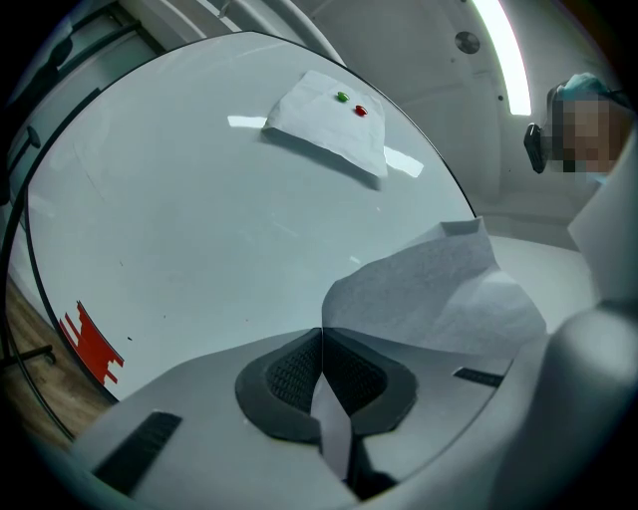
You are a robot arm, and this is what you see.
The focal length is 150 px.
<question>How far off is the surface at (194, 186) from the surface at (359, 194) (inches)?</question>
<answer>I get 8.3 inches.</answer>
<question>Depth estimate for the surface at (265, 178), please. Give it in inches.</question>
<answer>Roughly 6.3 inches from the viewpoint.</answer>
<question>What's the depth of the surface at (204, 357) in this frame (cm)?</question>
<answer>Roughly 11.5 centimetres from the viewpoint.</answer>
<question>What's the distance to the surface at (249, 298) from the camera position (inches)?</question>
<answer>About 5.5 inches.</answer>
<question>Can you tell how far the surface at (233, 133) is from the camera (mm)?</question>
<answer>It's 151 millimetres away.</answer>
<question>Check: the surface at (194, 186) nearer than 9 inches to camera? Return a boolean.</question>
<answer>true</answer>
